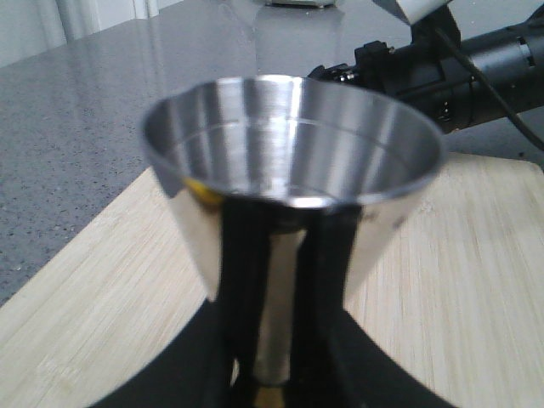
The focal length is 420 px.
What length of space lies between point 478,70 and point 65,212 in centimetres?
27.9

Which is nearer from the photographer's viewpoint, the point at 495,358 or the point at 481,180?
the point at 495,358

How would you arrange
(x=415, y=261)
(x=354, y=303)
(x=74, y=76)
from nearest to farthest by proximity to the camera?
(x=354, y=303) → (x=415, y=261) → (x=74, y=76)

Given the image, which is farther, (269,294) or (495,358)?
(495,358)

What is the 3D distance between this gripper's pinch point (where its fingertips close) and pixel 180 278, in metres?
0.11

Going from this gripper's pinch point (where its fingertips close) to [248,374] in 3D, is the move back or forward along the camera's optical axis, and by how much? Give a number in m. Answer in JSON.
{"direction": "back", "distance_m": 0.045}

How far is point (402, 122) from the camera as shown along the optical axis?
87 mm

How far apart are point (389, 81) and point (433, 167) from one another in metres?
0.20

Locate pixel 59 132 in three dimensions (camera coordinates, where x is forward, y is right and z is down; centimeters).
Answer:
(39.1, -19.7, -5.1)

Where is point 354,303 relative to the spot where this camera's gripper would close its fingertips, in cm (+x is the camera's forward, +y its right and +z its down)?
(8.4, 3.9, 2.2)

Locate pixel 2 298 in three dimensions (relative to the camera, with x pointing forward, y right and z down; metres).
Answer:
(0.221, -0.141, 0.058)

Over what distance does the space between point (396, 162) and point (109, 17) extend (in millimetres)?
777

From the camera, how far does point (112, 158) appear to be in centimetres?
35.1

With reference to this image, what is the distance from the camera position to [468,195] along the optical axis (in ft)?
0.93

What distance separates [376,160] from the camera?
0.308 feet

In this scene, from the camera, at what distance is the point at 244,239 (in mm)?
55

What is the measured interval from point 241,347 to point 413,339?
0.13 meters

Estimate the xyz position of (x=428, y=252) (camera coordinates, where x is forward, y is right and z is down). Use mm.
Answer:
(233, 86, 36)

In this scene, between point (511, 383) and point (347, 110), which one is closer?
point (347, 110)

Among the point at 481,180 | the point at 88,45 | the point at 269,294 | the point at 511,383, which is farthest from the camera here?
the point at 88,45

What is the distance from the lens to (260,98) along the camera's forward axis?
0.313 feet

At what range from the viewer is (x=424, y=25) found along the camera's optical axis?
248 mm

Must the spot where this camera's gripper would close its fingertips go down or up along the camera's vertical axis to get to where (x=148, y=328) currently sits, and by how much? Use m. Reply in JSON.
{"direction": "down", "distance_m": 0.029}

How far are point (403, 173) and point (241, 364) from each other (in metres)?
0.05

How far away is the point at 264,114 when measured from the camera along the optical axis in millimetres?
97

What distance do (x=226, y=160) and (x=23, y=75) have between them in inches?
21.09

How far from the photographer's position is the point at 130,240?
0.23 m
